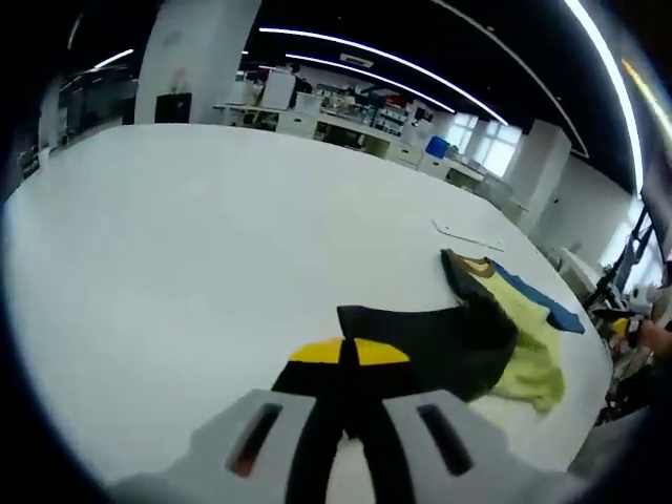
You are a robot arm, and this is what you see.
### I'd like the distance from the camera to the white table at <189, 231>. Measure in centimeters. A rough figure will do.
Roughly 24 centimeters from the viewpoint.

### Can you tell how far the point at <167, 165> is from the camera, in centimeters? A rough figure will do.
Somewhere near 37 centimeters.

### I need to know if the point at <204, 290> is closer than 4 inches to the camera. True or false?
false

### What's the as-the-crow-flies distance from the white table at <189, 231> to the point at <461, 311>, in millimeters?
Around 377 millimeters.

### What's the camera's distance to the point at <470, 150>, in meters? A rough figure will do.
The camera is 5.29 meters from the point at <470, 150>.

